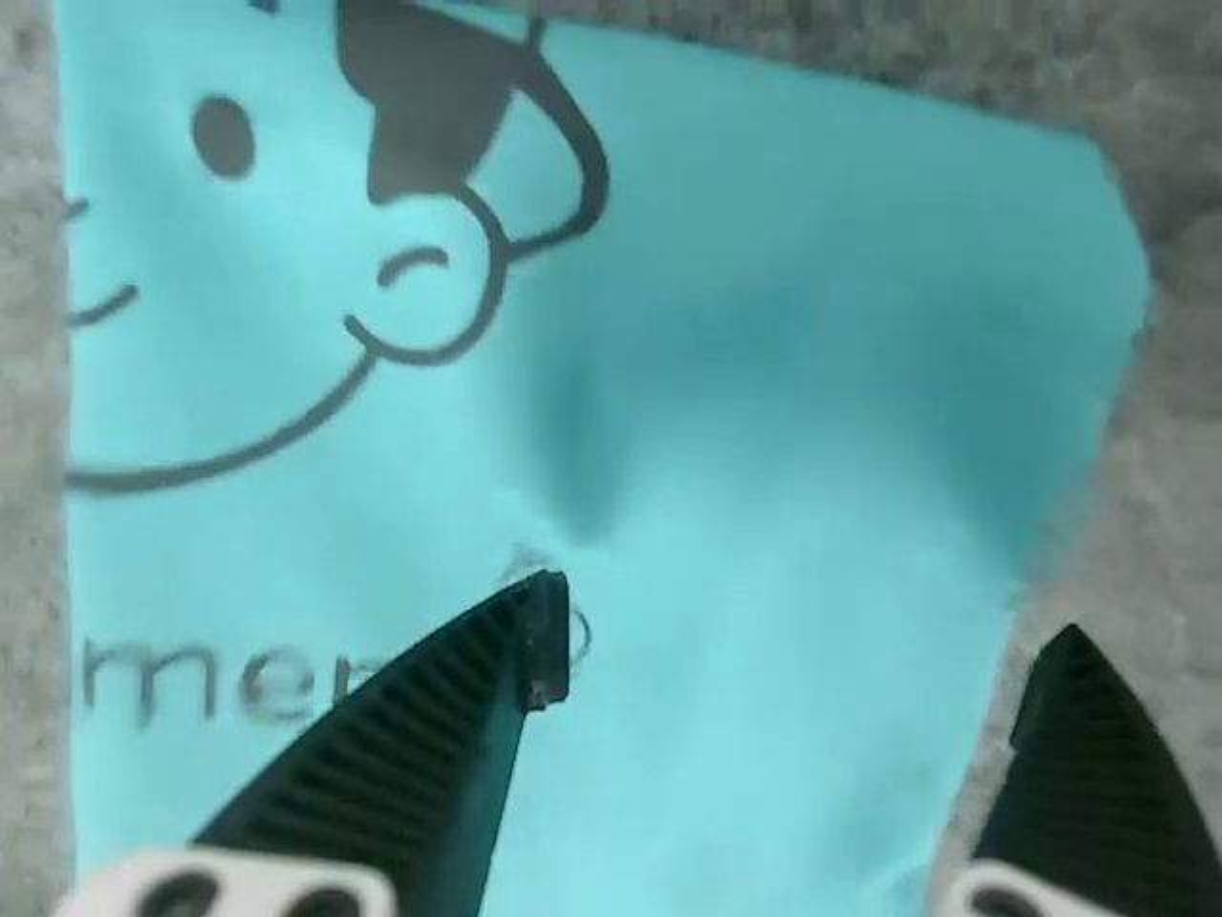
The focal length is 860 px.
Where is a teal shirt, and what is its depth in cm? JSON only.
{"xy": [764, 384], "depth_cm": 14.2}
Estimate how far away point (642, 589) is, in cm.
15.6
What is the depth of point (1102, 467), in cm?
14.4
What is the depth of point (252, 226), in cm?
14.1
